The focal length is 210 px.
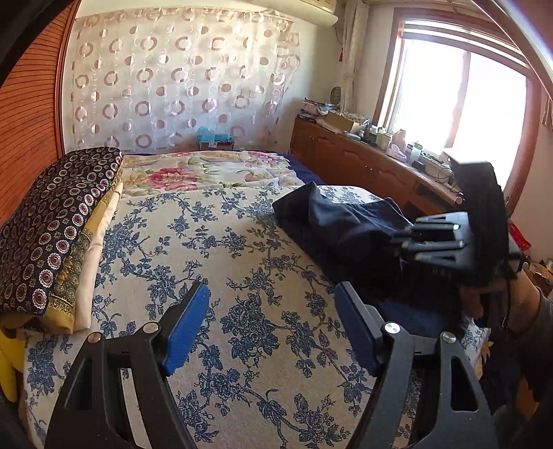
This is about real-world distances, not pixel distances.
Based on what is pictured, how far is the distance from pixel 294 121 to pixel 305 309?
89.10 inches

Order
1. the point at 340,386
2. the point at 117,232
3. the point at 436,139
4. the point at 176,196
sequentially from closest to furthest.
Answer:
the point at 340,386, the point at 117,232, the point at 176,196, the point at 436,139

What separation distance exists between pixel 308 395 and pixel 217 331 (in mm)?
96

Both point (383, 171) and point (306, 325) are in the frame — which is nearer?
point (306, 325)

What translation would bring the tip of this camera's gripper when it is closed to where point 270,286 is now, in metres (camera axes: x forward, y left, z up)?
(0.092, 0.001, -0.022)

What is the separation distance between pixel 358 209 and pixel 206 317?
0.340 m

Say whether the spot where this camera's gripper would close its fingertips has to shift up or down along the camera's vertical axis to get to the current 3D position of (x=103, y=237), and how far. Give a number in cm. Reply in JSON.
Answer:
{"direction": "up", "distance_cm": 3.0}

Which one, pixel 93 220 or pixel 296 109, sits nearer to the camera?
pixel 93 220

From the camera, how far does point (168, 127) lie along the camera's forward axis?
1.588 m

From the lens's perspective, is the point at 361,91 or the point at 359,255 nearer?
the point at 359,255

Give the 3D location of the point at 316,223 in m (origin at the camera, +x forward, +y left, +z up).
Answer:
(0.280, -0.060, 0.012)

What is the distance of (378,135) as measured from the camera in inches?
61.17

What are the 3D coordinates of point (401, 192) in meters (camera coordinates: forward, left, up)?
(1.208, -0.860, 0.267)

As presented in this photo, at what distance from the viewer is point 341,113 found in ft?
5.708

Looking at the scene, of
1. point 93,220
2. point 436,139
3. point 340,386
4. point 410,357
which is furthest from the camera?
point 436,139

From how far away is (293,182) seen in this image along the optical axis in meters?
1.130

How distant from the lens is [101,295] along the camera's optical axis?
160 millimetres

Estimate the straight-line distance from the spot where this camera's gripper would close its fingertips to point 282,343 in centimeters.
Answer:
7.6

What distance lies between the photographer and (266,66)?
1.555m

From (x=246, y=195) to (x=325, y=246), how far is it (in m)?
0.170

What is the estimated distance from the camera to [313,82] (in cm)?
184.0

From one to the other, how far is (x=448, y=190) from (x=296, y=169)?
1080 mm

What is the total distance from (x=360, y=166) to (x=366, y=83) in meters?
1.000

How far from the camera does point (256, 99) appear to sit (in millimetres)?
1750

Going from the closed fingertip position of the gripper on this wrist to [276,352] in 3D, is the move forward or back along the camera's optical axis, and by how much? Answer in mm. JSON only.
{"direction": "forward", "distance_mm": 33}

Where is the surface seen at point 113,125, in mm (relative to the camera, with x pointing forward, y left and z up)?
(1309, 1374, 938)

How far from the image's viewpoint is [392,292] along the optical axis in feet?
0.748
